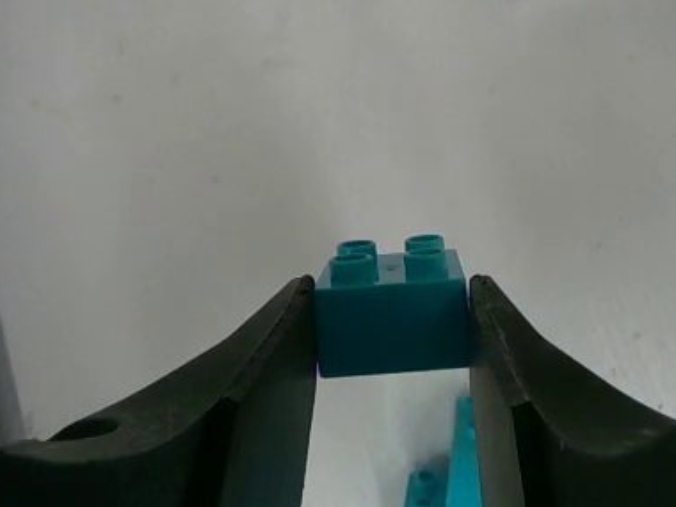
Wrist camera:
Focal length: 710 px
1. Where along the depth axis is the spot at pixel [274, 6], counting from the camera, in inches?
13.8 in
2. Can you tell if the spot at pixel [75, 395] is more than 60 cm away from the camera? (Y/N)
N
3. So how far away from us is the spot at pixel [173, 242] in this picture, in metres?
0.344 m
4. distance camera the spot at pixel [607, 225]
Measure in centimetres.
31.3 cm
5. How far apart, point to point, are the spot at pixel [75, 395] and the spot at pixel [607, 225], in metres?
0.257 m
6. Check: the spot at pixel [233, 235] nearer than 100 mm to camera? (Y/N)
N
